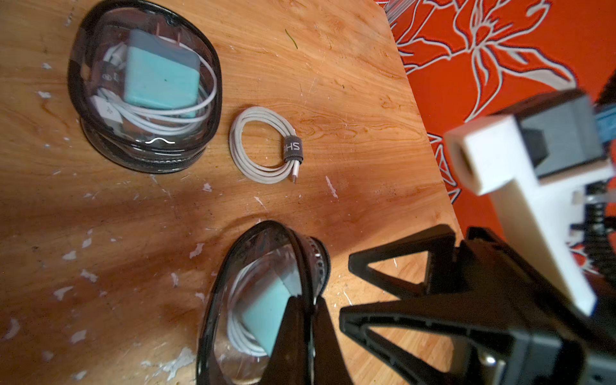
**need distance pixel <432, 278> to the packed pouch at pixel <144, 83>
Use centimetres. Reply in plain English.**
Straight line: 23.7 cm.

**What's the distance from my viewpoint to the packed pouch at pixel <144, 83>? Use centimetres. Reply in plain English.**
13.6 cm.

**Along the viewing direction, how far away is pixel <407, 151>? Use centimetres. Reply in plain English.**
I'd say 42.3 cm.

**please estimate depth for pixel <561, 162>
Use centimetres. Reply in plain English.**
That's 9.6 cm.

